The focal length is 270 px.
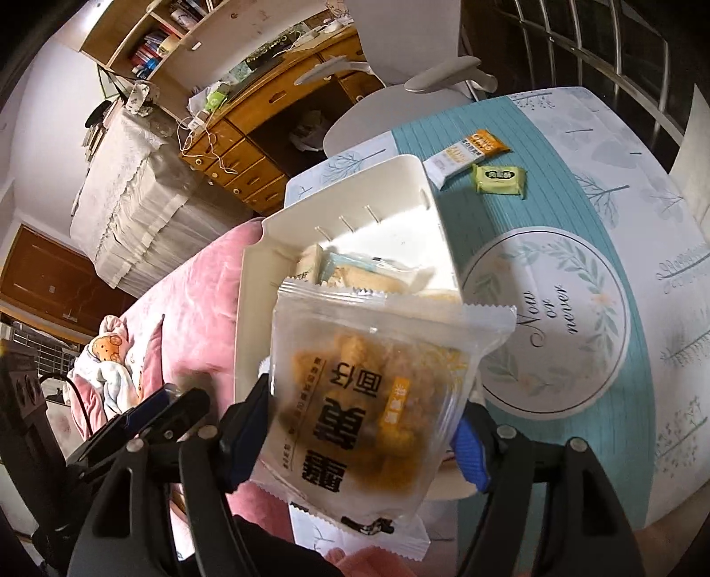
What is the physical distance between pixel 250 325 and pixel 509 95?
56.0cm

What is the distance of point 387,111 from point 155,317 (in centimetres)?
119.6

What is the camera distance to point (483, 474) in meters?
0.065

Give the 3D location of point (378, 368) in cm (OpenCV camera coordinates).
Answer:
(0.8, 2.3, 10.0)

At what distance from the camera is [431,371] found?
9.3 cm

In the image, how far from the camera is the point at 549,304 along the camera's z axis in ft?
0.745

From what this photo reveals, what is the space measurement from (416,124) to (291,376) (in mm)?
463

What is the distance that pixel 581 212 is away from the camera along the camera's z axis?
0.227 metres

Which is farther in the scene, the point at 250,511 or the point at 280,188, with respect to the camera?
the point at 280,188

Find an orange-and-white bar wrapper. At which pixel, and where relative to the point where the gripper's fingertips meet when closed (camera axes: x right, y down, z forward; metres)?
(465,153), offset (0.145, -0.241, 0.175)

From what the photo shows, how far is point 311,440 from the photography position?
98mm

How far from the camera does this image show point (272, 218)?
333mm

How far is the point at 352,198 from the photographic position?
31.5cm

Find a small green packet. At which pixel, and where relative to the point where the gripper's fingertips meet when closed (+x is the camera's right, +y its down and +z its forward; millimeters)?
(502, 179), offset (176, -190, 141)

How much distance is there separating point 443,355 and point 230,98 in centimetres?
138.3

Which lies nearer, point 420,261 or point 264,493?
point 420,261

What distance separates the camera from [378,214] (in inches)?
13.41

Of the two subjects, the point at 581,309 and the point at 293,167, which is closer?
the point at 581,309

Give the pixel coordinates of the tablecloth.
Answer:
(622, 186)

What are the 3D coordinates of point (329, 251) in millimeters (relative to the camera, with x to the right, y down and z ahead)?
(-38, -75, 371)
